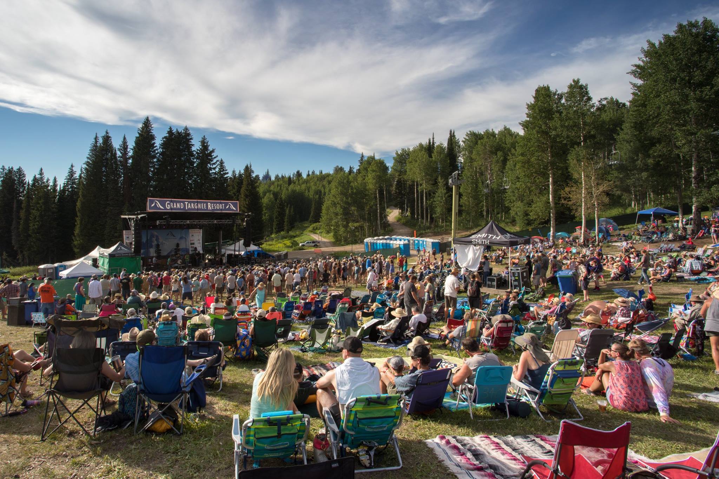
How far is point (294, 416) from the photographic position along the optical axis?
9.97 ft

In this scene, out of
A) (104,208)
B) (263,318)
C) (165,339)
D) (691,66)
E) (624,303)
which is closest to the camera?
(165,339)

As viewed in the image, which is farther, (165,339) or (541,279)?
(541,279)

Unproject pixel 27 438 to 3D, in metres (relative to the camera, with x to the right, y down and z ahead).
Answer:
(-3.35, 2.02, 3.95)

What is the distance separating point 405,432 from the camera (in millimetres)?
4211

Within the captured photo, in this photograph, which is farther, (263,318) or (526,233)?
(526,233)

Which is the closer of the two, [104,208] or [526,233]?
[526,233]

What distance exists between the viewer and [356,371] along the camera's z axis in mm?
3781

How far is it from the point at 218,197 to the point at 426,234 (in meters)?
27.8

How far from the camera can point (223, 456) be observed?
3678 millimetres

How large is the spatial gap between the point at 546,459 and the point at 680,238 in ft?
92.2

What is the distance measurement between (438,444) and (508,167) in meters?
48.0

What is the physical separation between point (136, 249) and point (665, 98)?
115 feet

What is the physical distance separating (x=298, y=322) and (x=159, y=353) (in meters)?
7.46

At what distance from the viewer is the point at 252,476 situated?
7.63 ft

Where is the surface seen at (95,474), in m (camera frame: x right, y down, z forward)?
(-2.28, 2.03, 3.38)

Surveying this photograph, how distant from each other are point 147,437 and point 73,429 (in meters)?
0.88

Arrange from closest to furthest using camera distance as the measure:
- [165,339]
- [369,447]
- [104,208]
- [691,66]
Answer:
[369,447] → [165,339] → [691,66] → [104,208]

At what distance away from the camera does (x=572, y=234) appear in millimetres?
35250

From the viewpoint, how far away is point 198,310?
1118 cm

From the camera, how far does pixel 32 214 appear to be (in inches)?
1955

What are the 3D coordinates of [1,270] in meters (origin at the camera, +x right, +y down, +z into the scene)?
(-29.10, 2.54, 31.80)

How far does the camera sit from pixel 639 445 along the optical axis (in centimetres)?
396
